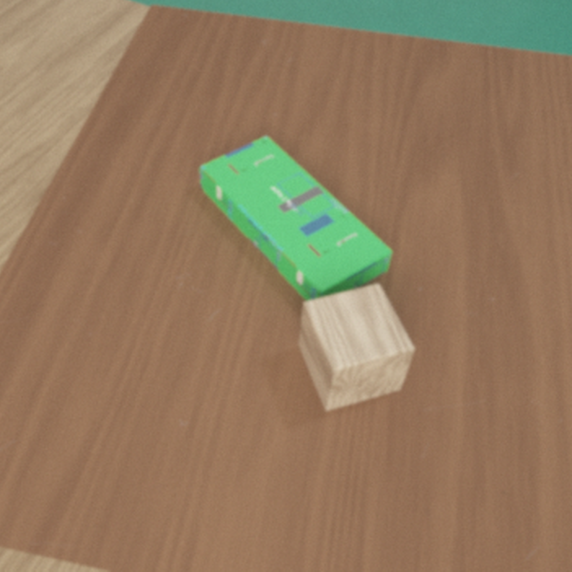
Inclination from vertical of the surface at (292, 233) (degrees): 90
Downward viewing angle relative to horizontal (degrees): 52
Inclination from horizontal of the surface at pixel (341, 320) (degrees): 0
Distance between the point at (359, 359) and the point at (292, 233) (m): 0.10
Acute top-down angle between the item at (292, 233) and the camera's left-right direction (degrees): 53
